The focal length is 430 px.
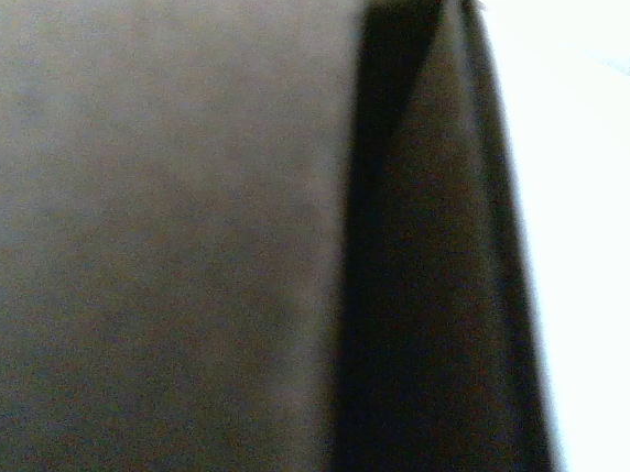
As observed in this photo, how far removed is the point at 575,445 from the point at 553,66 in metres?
0.256

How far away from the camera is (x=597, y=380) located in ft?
0.624

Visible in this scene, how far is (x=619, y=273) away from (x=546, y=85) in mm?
144

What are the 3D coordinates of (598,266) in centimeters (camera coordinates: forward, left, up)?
(22.3, -14.7, -1.6)

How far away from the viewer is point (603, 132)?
28.1 cm

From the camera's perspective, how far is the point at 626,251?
9.11 inches

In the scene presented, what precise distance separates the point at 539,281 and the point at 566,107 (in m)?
0.144

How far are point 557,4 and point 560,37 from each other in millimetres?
23

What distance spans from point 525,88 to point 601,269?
13.7 cm

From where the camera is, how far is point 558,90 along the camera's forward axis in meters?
0.297

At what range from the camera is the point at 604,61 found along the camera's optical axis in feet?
1.071

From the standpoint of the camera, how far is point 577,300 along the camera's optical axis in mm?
211

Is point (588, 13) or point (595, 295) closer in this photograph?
point (595, 295)

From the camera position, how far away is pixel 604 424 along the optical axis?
180mm

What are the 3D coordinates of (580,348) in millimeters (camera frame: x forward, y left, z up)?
(197, -122, -52)

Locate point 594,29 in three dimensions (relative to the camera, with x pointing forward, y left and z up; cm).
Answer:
(32.3, -20.7, 15.3)

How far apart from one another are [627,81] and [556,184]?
0.136 metres

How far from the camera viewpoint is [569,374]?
0.622ft

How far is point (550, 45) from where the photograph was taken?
326 mm
